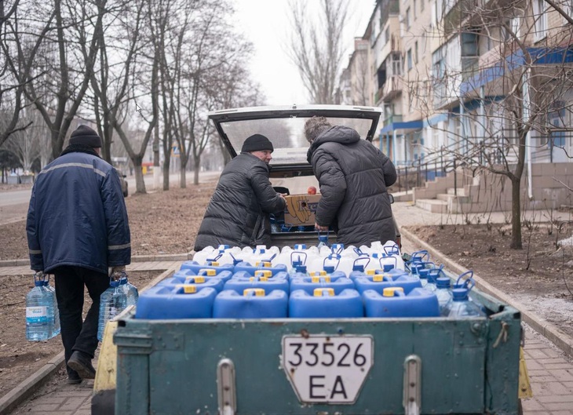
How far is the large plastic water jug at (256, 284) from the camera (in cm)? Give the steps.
Edge pixels: (224, 285), (289, 284)
Physical size ≈ 31.6 cm
Apparent size = √((289 - 224)² + (285 - 284)²) = 65 px
Focal length ≈ 600 px
Depth = focal length · physical size / apparent size = 600 · 31.6 / 65 = 291.7 cm
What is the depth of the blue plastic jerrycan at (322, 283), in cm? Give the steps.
Edge pixels: (289, 285), (354, 285)
Physical size ≈ 31.6 cm
Apparent size = 354 - 289 = 65 px
Depth = focal length · physical size / apparent size = 600 · 31.6 / 65 = 291.7 cm
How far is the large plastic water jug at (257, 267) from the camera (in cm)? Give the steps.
Edge pixels: (233, 267), (286, 269)
Physical size ≈ 30.6 cm
Apparent size = √((286 - 233)² + (269 - 267)²) = 53 px
Depth = focal length · physical size / apparent size = 600 · 30.6 / 53 = 346.4 cm
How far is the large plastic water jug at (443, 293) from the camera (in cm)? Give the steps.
Edge pixels: (441, 277), (444, 315)
Physical size ≈ 19.1 cm
Apparent size = √((444 - 441)² + (315 - 277)²) = 38 px
Depth = focal length · physical size / apparent size = 600 · 19.1 / 38 = 301.6 cm
